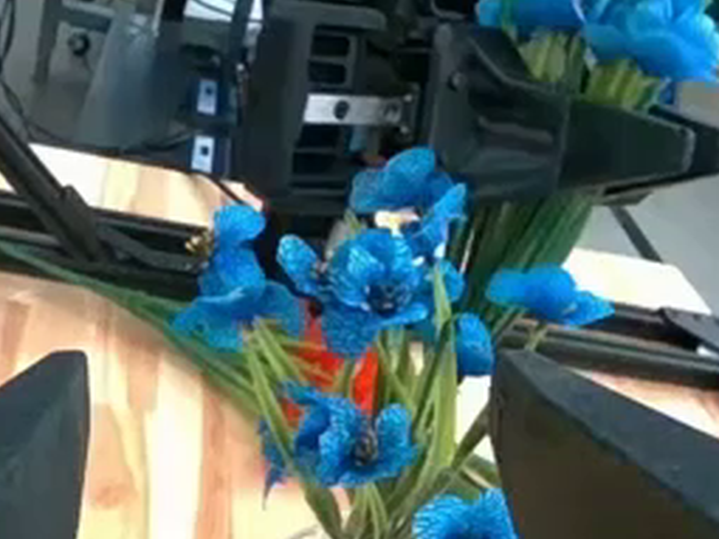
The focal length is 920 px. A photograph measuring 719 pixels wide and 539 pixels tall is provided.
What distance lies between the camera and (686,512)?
0.075m

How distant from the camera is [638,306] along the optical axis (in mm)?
808

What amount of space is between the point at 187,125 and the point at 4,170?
1.808 meters

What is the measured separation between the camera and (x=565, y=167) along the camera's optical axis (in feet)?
0.936

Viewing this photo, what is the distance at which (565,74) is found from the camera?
287 mm

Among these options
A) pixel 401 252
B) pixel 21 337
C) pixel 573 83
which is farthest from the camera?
pixel 21 337

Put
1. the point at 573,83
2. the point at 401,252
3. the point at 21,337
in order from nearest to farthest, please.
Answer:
the point at 401,252 → the point at 573,83 → the point at 21,337

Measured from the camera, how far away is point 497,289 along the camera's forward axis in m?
0.294

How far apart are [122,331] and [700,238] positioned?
2963mm

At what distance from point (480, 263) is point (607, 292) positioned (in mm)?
546

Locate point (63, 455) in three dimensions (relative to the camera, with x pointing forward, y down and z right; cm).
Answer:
(8.9, 1.9, -3.0)

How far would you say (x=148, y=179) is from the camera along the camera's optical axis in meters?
0.761

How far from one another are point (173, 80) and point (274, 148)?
2277mm

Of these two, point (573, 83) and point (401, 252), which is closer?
point (401, 252)

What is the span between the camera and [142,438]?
1.694 ft

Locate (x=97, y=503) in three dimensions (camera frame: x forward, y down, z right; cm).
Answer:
(46.8, 12.2, -13.7)

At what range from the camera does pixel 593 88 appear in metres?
0.284

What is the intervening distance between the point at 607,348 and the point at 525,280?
473 mm

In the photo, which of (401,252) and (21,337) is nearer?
(401,252)

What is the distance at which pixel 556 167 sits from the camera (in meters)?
0.286

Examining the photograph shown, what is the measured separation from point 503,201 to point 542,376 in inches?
7.91

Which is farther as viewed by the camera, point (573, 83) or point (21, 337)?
point (21, 337)

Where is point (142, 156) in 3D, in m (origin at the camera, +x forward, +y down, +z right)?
(2.274, -0.287, -0.552)
